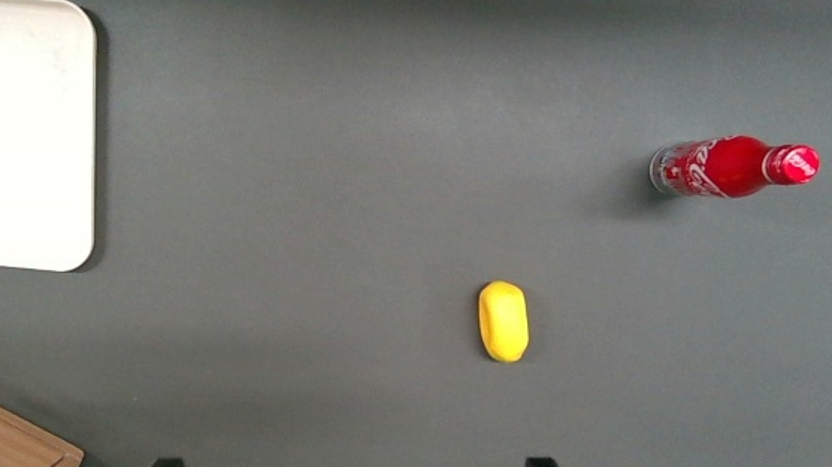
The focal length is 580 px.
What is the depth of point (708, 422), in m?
0.619
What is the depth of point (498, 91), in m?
0.567
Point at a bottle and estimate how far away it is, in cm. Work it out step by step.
Location: (732, 167)
Opposite edges: (734, 136), (734, 197)
Size in pixels = 197 - 136 = 61 px
True size ~ 4.9 cm
Distance from the camera = focal length * true size / size in pixels = 580 * 4.9 / 61 = 46.6 cm
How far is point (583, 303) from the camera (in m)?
0.599
